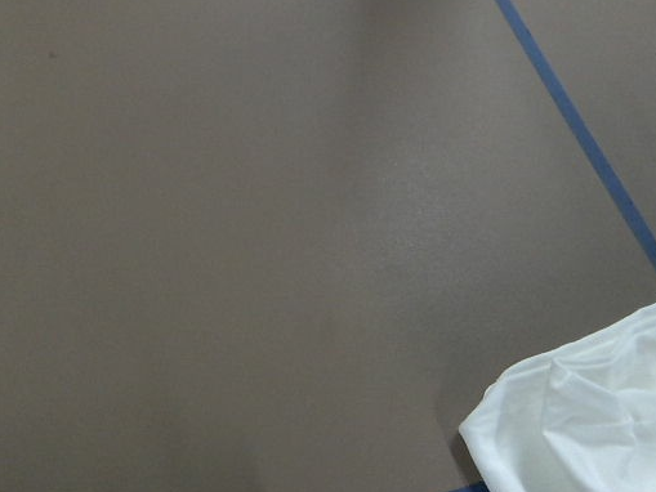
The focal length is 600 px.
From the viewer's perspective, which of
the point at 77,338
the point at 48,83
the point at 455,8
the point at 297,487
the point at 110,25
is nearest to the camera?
the point at 297,487

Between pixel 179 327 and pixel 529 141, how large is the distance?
8.49 inches

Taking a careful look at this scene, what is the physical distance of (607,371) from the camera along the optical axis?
277 millimetres

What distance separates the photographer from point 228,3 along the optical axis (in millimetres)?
371

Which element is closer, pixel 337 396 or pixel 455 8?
pixel 337 396

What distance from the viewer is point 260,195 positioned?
30.9cm

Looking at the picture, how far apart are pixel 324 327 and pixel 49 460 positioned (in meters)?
0.130

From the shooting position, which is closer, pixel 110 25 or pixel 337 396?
pixel 337 396

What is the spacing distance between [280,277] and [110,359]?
86 mm

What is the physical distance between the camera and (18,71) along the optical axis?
1.089 feet

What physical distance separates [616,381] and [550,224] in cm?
8.6

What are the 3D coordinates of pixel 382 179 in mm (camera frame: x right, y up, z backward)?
(28, 35, -320)

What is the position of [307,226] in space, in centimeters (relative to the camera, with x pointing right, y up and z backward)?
(-1.0, 1.0, -30.3)

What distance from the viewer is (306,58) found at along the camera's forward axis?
1.165 feet

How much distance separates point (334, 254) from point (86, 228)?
122 mm

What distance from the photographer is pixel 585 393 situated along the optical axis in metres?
0.270

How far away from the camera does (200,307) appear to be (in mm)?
277

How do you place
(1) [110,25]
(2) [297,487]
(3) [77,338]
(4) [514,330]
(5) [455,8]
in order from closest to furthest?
(2) [297,487] → (3) [77,338] → (4) [514,330] → (1) [110,25] → (5) [455,8]

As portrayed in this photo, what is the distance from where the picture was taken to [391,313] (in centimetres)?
28.5

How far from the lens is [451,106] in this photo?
348 mm

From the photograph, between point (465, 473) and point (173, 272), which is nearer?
point (465, 473)

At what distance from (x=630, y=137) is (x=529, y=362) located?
0.525 ft

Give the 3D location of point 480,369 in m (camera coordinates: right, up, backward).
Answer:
(0.070, -0.057, -0.277)
